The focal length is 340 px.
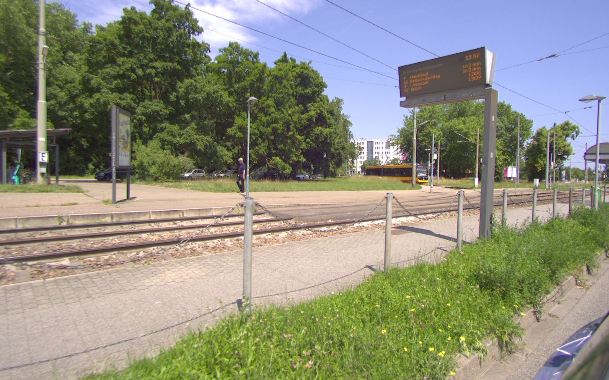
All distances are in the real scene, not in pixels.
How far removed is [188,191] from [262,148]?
15869mm

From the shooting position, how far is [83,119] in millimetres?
26954

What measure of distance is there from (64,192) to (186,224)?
362 inches

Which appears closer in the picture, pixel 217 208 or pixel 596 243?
pixel 596 243

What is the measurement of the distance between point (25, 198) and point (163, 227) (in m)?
7.47

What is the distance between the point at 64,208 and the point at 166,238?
432 centimetres

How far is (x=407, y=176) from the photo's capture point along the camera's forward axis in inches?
2377

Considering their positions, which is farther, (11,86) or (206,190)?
(11,86)

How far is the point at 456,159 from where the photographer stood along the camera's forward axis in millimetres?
73377

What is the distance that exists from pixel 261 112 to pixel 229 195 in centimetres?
2376

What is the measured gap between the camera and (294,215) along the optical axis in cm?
1098

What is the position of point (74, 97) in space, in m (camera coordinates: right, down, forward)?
(-18.89, -7.30, 27.38)

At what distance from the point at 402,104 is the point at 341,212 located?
5.73 meters

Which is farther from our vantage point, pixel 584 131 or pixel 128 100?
pixel 584 131

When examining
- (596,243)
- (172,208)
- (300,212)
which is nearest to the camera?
(596,243)

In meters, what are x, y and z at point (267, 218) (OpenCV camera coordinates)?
(-1.21, 0.88, 11.21)

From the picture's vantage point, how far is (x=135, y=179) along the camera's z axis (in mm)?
30474

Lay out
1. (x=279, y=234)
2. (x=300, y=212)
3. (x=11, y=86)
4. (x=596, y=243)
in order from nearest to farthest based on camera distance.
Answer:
(x=596, y=243), (x=279, y=234), (x=300, y=212), (x=11, y=86)

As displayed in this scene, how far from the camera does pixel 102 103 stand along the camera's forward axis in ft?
81.9

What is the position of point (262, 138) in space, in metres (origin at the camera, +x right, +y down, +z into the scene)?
(-4.17, -4.95, 33.64)

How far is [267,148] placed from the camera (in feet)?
115

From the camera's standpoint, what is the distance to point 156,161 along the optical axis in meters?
25.0

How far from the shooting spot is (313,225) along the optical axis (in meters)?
9.20
